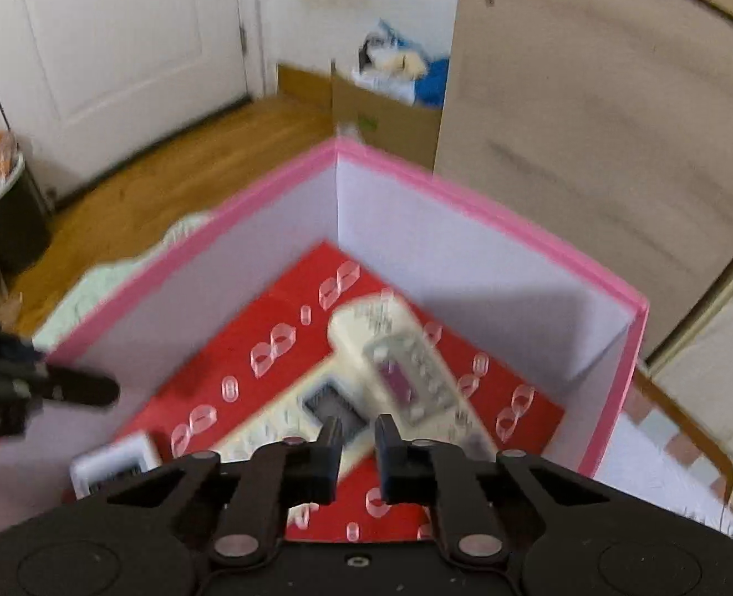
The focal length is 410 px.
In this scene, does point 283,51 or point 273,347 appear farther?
point 283,51

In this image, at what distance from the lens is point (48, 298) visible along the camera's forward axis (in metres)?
0.731

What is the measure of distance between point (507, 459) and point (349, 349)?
0.176m

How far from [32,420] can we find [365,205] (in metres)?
0.239

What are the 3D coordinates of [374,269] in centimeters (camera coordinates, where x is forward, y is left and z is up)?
(30.4, -0.6, 2.1)

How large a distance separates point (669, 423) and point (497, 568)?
0.672 m

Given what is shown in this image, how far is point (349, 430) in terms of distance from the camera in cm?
22.7

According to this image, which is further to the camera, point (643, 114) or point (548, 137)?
point (548, 137)

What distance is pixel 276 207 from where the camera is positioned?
0.246 meters

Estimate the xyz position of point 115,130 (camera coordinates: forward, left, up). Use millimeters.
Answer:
(952, 709, 496)

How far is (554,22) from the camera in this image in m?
0.369

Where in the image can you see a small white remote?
(114, 471)

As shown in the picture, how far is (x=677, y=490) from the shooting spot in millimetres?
219

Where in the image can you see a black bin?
(3,208)

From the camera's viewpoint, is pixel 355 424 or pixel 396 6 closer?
pixel 355 424

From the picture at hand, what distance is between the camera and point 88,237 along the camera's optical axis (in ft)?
2.789

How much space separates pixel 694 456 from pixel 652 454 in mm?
425

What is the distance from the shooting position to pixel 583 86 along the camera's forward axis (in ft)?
1.307

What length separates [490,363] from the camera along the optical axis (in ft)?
0.873
